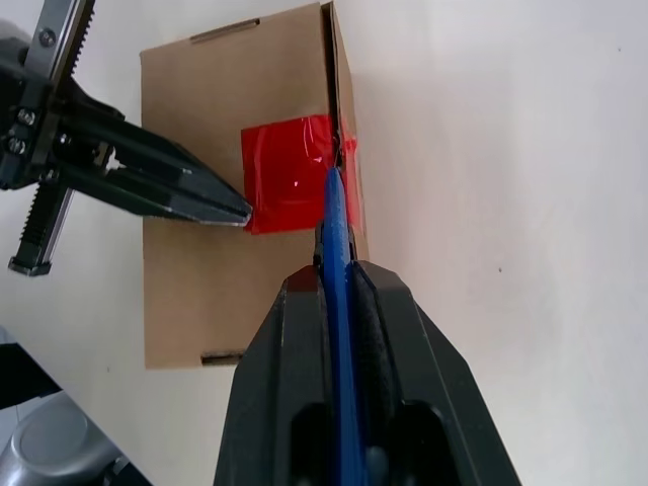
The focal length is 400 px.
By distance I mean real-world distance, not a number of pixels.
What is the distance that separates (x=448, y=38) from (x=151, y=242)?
182 millimetres

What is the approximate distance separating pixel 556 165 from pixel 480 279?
6.5cm

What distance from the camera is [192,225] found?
160mm

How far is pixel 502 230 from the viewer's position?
0.193 meters

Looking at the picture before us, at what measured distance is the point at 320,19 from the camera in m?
0.151

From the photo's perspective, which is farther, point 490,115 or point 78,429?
point 78,429

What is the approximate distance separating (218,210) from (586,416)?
18.2 cm

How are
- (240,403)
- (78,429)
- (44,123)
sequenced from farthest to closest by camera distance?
1. (78,429)
2. (44,123)
3. (240,403)

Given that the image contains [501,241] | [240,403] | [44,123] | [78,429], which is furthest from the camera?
[78,429]

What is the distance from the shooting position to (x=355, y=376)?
0.069 meters

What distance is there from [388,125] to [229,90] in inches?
3.62

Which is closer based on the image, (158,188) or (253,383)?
(253,383)

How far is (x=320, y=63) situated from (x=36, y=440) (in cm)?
39.5

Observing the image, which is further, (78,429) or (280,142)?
(78,429)

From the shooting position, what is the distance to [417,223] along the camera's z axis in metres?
0.205

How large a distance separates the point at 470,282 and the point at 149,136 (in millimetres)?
157

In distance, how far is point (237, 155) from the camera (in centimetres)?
15.7

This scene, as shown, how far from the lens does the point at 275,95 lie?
0.505 feet

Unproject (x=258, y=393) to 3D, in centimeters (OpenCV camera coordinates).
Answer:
(-0.9, 2.2, 5.8)

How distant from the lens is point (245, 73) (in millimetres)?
159

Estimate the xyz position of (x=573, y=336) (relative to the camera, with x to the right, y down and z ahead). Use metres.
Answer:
(0.117, 0.043, 0.180)

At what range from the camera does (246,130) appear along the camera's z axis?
157 millimetres

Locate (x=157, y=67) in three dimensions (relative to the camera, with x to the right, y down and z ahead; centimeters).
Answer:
(-7.0, -7.6, 17.3)
